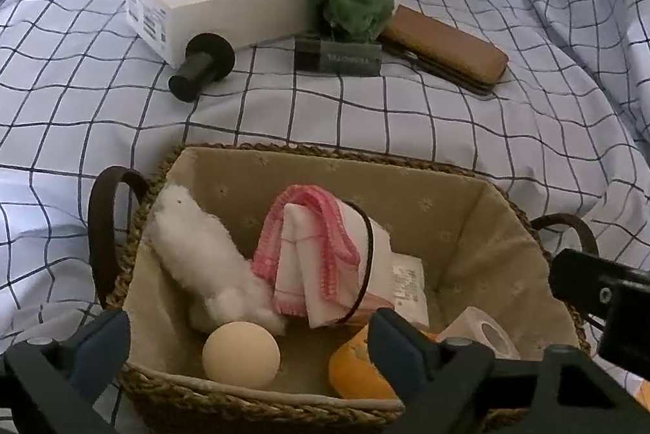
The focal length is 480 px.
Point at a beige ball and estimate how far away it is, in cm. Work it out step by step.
Location: (240, 355)
Edges: (203, 348), (280, 359)
Apparent span = √((280 − 203)² + (359 − 348)²) = 78 px
Real span ≈ 3.8 cm
Distance from the camera = focal length × real span ÷ apparent span = 480 × 3.8 ÷ 78 = 23.4 cm
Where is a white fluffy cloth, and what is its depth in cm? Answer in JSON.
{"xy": [203, 249], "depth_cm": 24.5}
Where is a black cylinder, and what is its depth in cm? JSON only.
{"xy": [200, 65], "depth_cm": 32.1}
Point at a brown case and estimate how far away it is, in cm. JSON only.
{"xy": [447, 53], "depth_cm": 36.9}
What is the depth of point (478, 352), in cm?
8.9
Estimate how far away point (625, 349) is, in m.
0.081
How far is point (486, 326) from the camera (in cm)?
23.1
